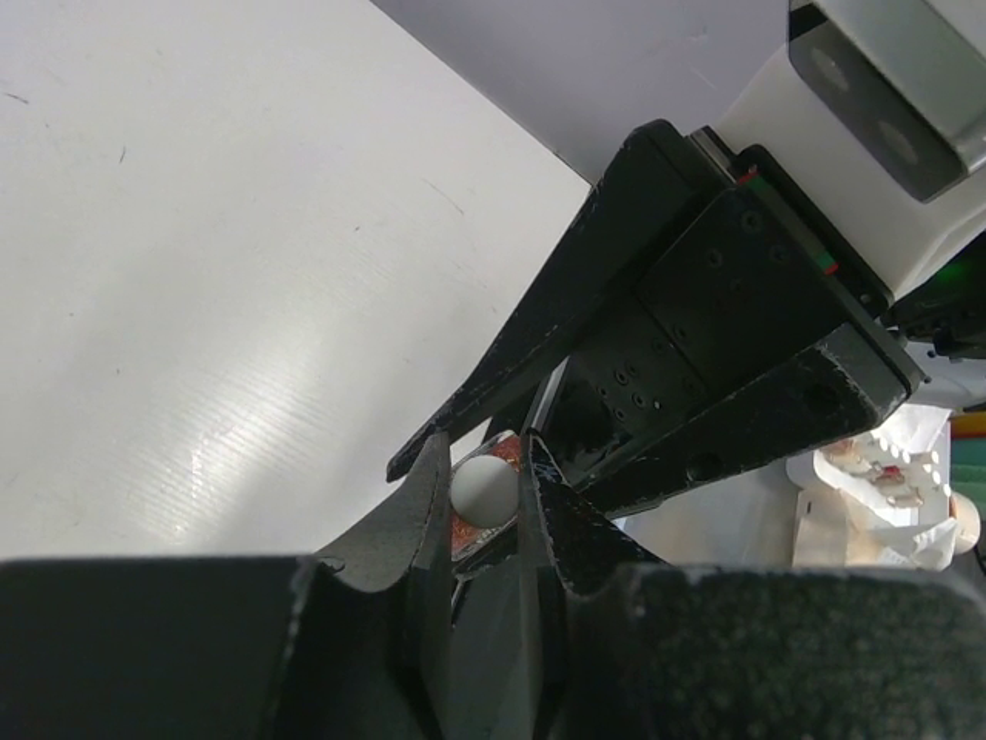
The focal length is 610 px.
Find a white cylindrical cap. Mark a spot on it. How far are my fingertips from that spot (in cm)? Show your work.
Where the fingertips would meet: pixel (490, 449), depth ≈ 14.9 cm
White cylindrical cap: pixel (484, 481), depth ≈ 13.3 cm
Forward = object depth - fingertip depth = 13.3 - 14.9 = -1.6 cm
Right of the fingertips ≈ -0.1 cm
Down from the fingertips ≈ 0.5 cm
Total distance = sqrt(forward^2 + right^2 + down^2) = sqrt((-1.6)^2 + (-0.1)^2 + 0.5^2) = 1.7 cm
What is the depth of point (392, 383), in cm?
49.2
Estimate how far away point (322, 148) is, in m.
0.509
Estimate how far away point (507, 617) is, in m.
0.490
